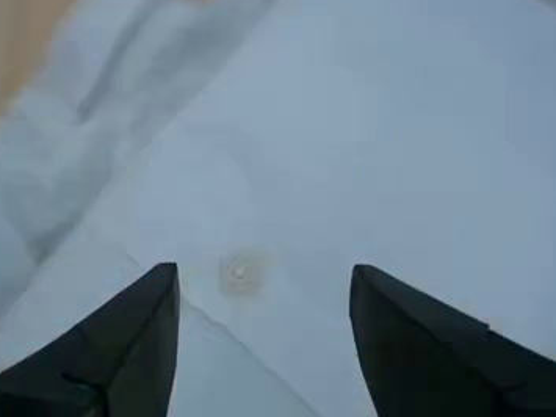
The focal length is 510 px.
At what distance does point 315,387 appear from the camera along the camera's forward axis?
222mm

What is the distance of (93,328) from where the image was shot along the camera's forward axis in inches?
2.85

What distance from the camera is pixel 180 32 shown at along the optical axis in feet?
0.808

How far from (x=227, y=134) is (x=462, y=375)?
0.187m

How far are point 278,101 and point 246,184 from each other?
1.76 inches

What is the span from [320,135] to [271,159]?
0.027m

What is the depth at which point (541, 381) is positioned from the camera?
0.208ft

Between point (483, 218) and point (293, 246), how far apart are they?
9.3 cm

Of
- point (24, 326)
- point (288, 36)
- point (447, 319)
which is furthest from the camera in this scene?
point (288, 36)

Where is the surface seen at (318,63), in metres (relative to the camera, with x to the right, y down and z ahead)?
(0.020, -0.072, 0.255)

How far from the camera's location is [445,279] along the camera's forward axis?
24.2 cm

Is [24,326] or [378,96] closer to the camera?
[24,326]

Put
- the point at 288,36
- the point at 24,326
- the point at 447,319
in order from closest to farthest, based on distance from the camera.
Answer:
1. the point at 447,319
2. the point at 24,326
3. the point at 288,36

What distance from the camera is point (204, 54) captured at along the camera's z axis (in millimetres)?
246

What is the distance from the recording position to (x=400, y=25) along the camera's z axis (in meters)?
0.268

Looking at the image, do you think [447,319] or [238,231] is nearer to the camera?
[447,319]

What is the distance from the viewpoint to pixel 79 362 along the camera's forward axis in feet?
0.202

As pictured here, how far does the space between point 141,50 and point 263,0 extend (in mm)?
68

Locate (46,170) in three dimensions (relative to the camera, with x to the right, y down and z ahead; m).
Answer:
(-0.105, -0.017, 0.219)

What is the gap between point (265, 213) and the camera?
0.236 meters

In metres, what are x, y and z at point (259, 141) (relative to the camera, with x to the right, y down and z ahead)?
(-0.010, -0.032, 0.243)

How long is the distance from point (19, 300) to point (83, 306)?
2.7 cm

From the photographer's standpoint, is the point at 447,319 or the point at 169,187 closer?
the point at 447,319
